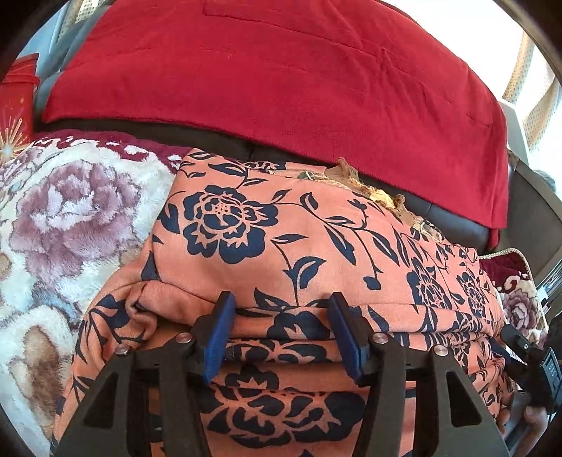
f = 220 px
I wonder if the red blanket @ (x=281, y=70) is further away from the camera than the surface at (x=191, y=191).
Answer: yes
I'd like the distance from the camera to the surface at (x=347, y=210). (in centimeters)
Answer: Roughly 16.0 cm from the viewpoint.
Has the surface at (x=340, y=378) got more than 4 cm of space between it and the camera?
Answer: yes
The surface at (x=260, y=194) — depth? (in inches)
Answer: The camera is 6.3 in from the surface at (x=260, y=194).
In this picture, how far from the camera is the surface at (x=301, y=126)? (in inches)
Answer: Maybe 10.6 in.
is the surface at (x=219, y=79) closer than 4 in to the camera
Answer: no
